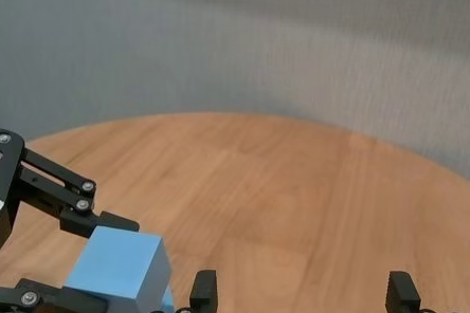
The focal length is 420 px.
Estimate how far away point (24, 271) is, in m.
0.304
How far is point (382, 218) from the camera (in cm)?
38.1
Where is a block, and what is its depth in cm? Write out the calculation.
Location: (121, 268)
Edge pixels: (81, 252), (162, 296)
Size in pixels = √((162 - 81)² + (296 - 252)²) = 92 px
Actual size ≈ 3.8 cm
Distance from the camera = focal length × actual size / size in pixels = 420 × 3.8 / 92 = 17.3 cm
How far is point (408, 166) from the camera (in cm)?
46.3
